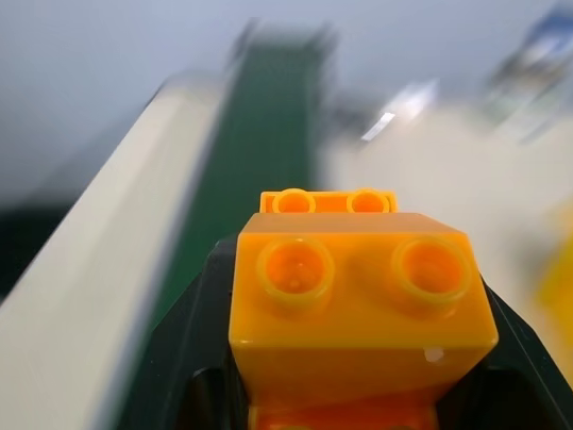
**what depth is the yellow-orange block at (361, 301) at
Measure in cm. Leave out the unit.**
6.0

**is the point at (423, 420) more distant from the lens than the point at (68, 313)
True or false?**
False.

